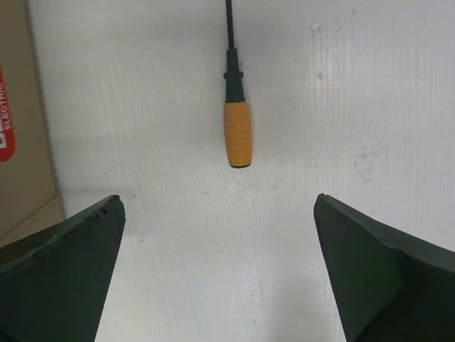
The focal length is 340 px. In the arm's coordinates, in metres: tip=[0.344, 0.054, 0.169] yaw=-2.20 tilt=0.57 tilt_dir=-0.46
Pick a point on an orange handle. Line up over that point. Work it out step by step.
Orange handle: at (237, 110)
Going straight down, the gripper lands at: (239, 129)
Gap right in the image ≈ -0.002 m
Gap up in the image ≈ 0.016 m
Image right, in the arm's axes = (cos(yaw), sin(yaw)) = (cos(-2.20), sin(-2.20)) = (-0.589, -0.808)
Image up, in the arm's axes = (-sin(yaw), cos(yaw)) = (0.808, -0.589)
Move = gap right · image right + gap up · image up = -0.002 · (-0.589, -0.808) + 0.016 · (0.808, -0.589) = (0.014, -0.008) m
Target = tip + move = (0.344, 0.054) + (0.014, -0.008) = (0.358, 0.046) m
Distance to move = √(0.014² + (-0.008)²) = 0.016 m
Lined up before the move (within 0.02 m)? 0.016 < 0.02, so yes
